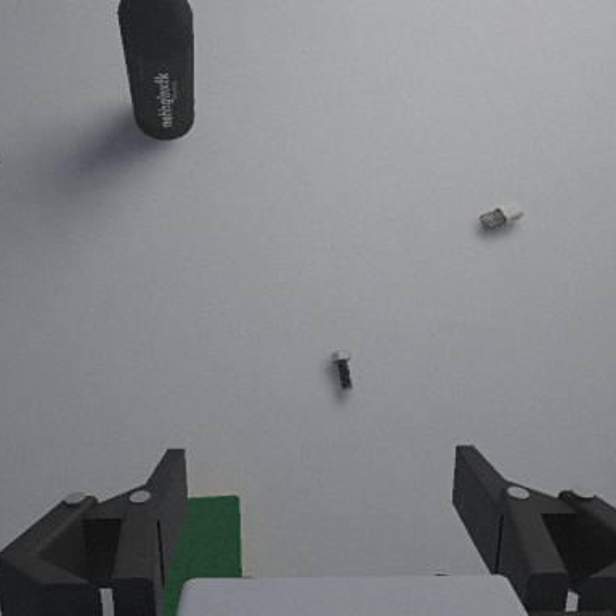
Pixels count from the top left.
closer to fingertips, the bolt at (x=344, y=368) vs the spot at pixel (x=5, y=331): the bolt at (x=344, y=368)
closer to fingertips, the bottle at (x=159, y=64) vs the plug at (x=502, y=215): the bottle
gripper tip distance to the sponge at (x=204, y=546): 0.17 meters
